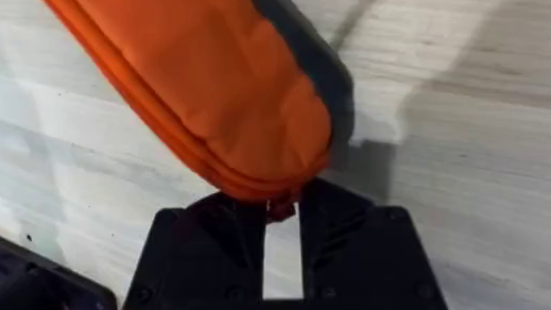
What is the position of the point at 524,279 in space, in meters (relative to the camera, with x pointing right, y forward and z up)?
(0.129, 0.199, -0.065)

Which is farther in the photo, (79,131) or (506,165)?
(79,131)

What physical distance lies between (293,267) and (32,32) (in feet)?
0.869

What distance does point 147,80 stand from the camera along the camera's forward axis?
16.5cm

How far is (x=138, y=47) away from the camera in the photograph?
168mm

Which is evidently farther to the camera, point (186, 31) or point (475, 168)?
point (475, 168)

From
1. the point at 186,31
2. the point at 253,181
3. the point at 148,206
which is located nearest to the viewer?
the point at 186,31

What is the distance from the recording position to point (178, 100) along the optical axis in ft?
0.545

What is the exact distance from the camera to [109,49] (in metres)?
0.164

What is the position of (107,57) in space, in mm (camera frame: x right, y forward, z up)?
(-72, 167, 42)

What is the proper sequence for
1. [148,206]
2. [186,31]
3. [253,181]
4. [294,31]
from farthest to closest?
[148,206] > [294,31] > [253,181] > [186,31]

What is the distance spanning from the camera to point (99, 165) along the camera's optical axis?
1.048 feet

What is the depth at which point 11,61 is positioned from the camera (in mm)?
324

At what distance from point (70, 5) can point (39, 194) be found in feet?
0.984

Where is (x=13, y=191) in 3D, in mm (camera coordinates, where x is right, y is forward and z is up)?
(-267, 396, -37)

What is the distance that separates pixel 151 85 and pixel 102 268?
0.273 metres

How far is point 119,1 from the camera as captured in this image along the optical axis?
14.0cm

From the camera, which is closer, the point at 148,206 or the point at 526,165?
the point at 526,165

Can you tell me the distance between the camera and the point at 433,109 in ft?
0.625

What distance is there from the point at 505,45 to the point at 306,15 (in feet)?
0.309

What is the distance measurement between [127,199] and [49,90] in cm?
10.8

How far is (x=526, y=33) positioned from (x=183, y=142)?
153 millimetres

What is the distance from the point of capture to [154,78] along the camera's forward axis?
166 mm
